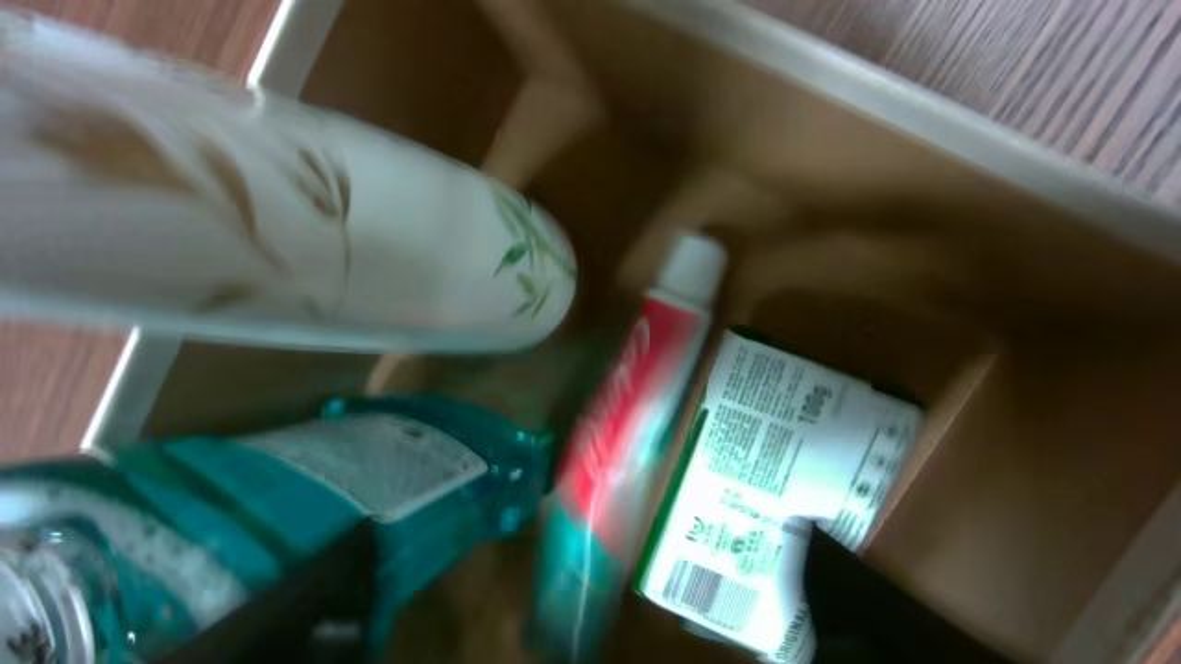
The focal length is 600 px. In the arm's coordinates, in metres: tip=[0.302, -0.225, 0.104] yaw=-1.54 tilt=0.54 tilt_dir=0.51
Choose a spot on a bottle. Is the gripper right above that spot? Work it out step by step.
Bottle: pixel (150, 537)
Where the gripper would land: (663, 453)
Gap right in the image ≈ -0.080 m
Gap up in the image ≈ -0.005 m
Image right, in the arm's axes = (cos(yaw), sin(yaw)) = (cos(-1.54), sin(-1.54)) = (0.031, -1.000)
Image up, in the arm's axes = (-sin(yaw), cos(yaw)) = (1.000, 0.031)
Move = gap right × image right + gap up × image up = -0.080 × (0.031, -1.000) + (-0.005) × (1.000, 0.031) = (-0.007, 0.080) m
New position = tip + move = (0.302, -0.225) + (-0.007, 0.080) = (0.295, -0.145) m
Distance to move = √((-0.007)² + 0.080²) = 0.080 m
Lined up (within 0.02 m)? 0.080 ≥ 0.02, so no
